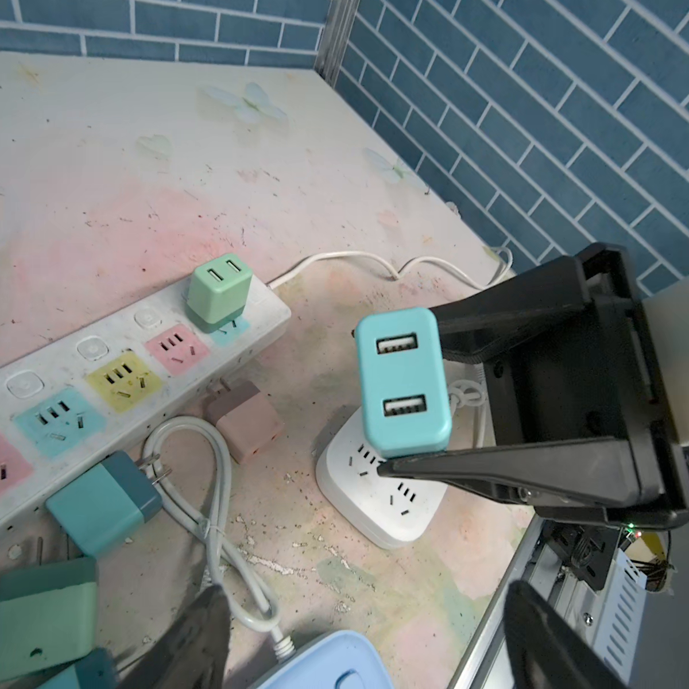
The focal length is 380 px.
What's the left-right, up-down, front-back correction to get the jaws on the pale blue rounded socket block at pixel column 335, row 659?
Left 1.5 cm, down 15.9 cm, forward 7.6 cm
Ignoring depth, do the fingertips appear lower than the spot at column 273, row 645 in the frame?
No
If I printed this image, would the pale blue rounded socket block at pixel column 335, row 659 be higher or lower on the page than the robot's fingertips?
Lower
